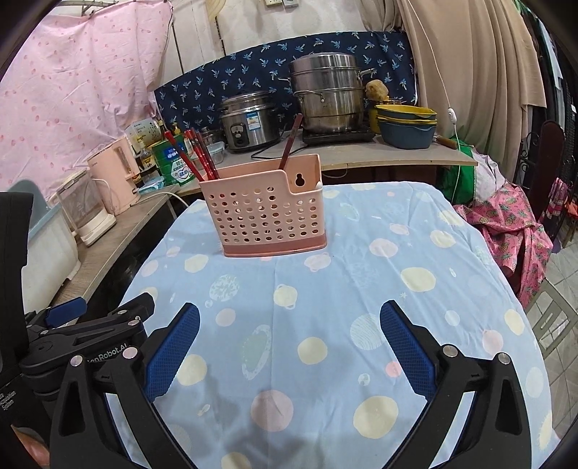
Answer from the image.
<question>Suppose the right side of the image were blacked out. Would the part of the blue patterned cloth at [189, 101] be hidden?
(A) no (B) yes</question>
<answer>A</answer>
<question>To set a cup down as far from the blue bowl at [400, 135] as possible, which side of the image should it go on, right or left?
(A) right (B) left</question>
<answer>B</answer>
